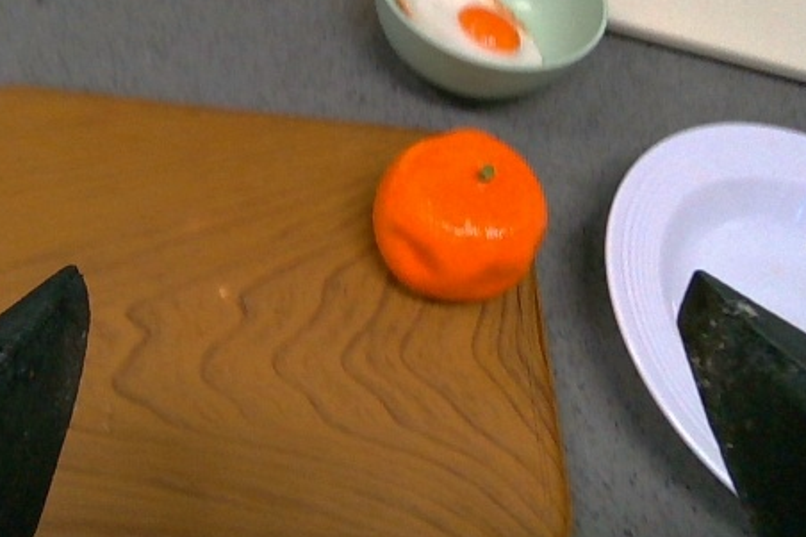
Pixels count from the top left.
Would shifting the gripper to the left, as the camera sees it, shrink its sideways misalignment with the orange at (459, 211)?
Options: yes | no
no
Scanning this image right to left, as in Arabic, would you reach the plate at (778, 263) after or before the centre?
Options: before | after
before
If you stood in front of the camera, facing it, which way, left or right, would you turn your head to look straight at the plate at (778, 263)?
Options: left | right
left
